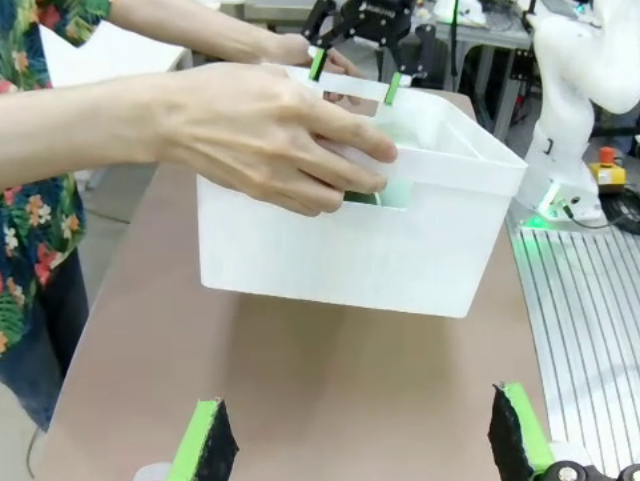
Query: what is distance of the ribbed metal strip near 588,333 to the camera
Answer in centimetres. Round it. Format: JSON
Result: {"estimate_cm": 78}
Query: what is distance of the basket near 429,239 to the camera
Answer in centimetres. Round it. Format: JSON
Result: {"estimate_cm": 40}
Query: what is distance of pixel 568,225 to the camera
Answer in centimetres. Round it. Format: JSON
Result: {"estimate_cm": 95}
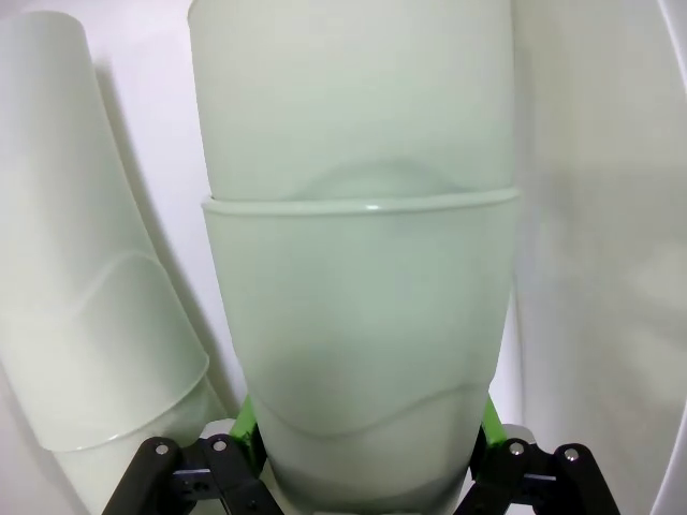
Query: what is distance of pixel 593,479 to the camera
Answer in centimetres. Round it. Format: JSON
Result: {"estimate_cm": 7}
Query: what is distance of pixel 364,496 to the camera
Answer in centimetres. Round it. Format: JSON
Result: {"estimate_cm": 8}
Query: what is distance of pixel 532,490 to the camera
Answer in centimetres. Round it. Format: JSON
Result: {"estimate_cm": 8}
